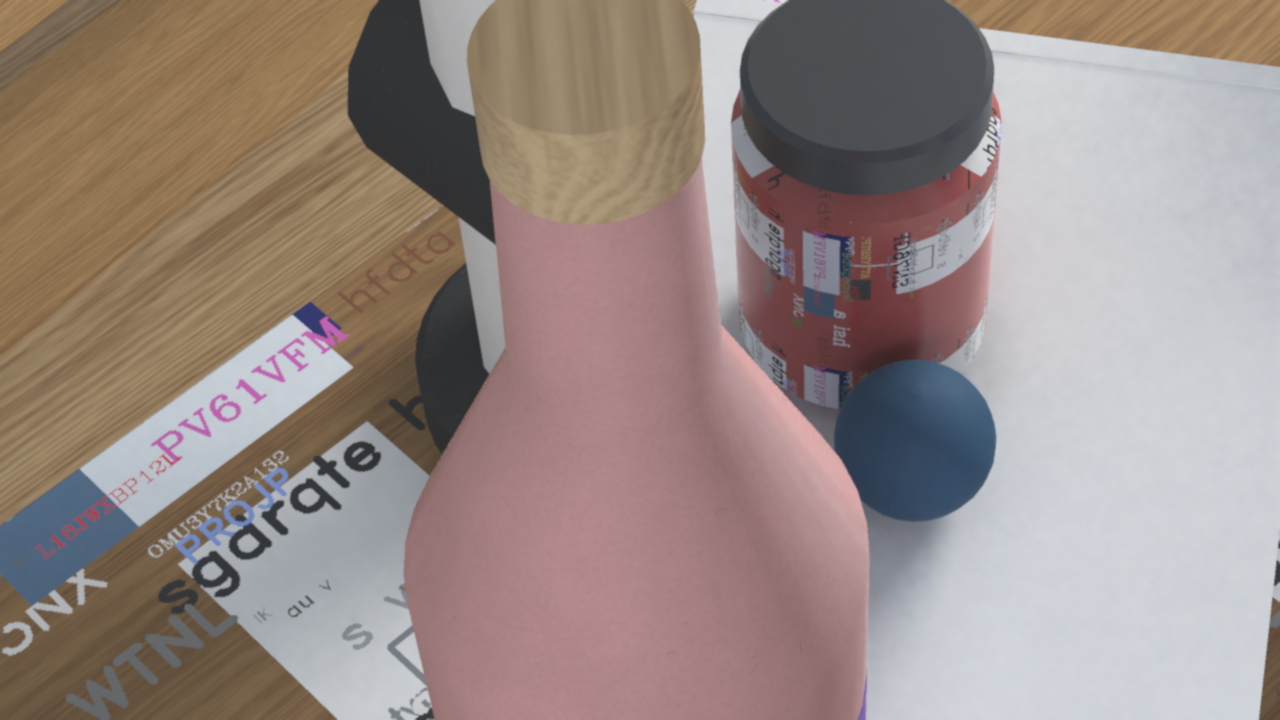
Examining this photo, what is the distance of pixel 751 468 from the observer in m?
0.38

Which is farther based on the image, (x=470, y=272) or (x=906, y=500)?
(x=470, y=272)

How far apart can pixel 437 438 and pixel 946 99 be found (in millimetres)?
457

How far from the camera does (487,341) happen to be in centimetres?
98.7

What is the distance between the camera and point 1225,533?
636mm

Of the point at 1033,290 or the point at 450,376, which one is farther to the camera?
the point at 450,376

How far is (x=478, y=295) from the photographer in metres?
0.97

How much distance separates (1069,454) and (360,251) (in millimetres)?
1483

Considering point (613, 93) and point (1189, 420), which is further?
point (1189, 420)

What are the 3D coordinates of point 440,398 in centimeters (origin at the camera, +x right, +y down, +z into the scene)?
(-7.8, 1.5, 100.1)

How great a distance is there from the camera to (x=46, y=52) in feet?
7.40

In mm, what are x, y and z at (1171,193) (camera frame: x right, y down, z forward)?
(146, -46, 705)

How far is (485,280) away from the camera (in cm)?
94.9

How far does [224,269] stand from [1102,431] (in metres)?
1.51

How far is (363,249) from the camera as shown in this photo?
2094mm

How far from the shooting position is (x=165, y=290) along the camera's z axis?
2079mm

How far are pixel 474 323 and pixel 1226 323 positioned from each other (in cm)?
41.1
